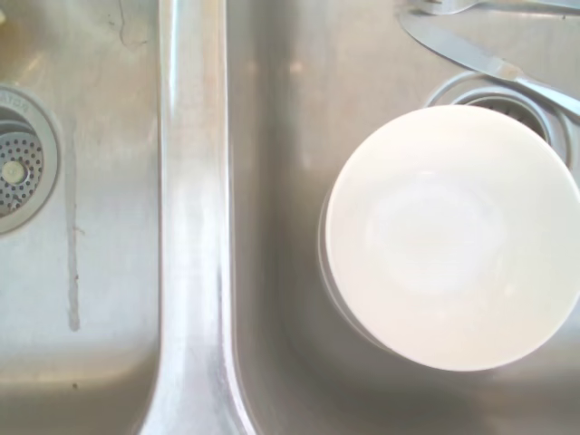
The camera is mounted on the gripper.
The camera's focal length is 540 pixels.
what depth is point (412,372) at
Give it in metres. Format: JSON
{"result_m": 0.402}
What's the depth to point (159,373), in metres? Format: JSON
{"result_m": 0.210}
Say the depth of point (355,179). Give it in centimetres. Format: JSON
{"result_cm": 30.9}
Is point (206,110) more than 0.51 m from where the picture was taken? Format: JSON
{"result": false}
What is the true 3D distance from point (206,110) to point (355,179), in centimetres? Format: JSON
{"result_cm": 11.6}
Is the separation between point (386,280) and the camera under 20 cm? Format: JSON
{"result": false}
